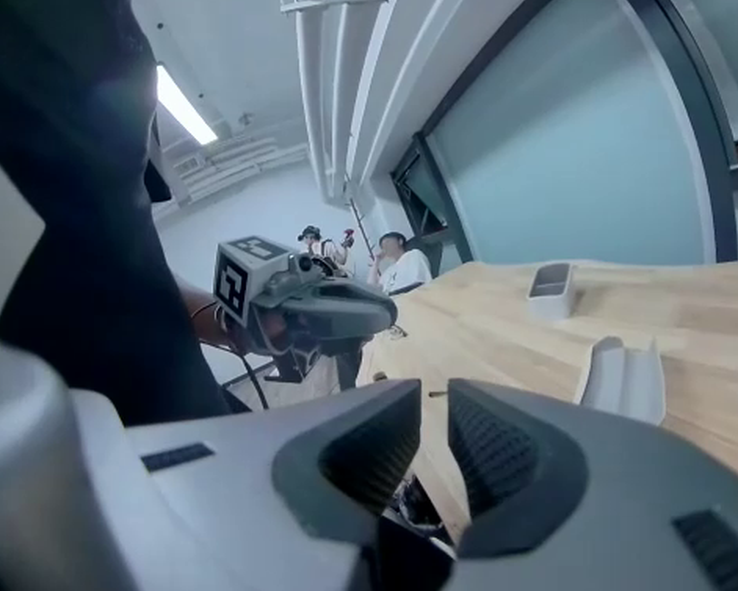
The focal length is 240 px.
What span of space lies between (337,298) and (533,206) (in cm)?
127.8

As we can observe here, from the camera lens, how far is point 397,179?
2.464m

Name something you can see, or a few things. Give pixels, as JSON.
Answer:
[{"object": "ceiling strip light", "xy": [187, 104]}]

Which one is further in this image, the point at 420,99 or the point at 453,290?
the point at 420,99

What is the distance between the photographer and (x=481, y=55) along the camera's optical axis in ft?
2.376

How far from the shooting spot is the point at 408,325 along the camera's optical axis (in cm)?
81.8

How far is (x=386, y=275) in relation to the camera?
76.46 inches

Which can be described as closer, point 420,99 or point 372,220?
point 420,99

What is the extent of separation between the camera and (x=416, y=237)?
1.890 metres

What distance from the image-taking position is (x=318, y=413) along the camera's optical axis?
7.7 cm

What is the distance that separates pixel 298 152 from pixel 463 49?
278.0cm

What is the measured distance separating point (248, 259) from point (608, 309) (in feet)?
2.008

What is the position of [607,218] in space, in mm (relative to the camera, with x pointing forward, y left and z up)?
(633, -988, 297)

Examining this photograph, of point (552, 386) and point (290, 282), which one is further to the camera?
point (552, 386)

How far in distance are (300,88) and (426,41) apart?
7.536 feet

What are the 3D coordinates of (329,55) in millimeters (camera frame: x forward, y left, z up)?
(922, 300, 1269)

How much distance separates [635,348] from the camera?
8.79 inches

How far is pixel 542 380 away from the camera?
0.308m
